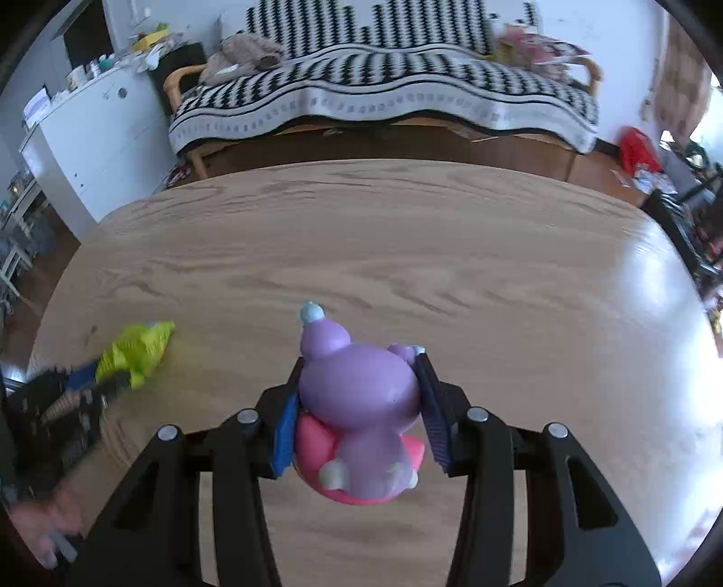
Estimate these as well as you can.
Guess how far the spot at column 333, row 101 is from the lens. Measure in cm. 69
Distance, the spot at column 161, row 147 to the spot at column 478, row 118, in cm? 156
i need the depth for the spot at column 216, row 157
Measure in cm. 106
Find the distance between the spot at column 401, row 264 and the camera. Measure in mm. 235
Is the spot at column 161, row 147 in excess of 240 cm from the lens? No
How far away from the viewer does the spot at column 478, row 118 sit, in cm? 67
